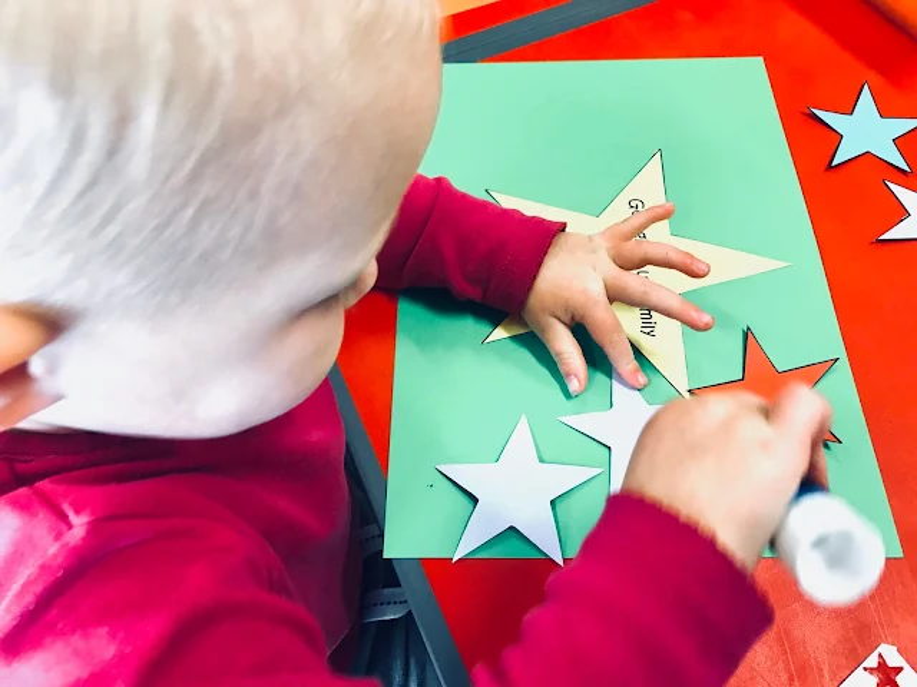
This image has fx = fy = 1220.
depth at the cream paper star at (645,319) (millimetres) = 670
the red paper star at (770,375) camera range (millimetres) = 650
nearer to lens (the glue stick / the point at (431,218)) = glue stick
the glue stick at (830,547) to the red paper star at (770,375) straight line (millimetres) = 166
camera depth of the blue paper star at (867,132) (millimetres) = 727
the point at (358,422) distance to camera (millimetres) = 658
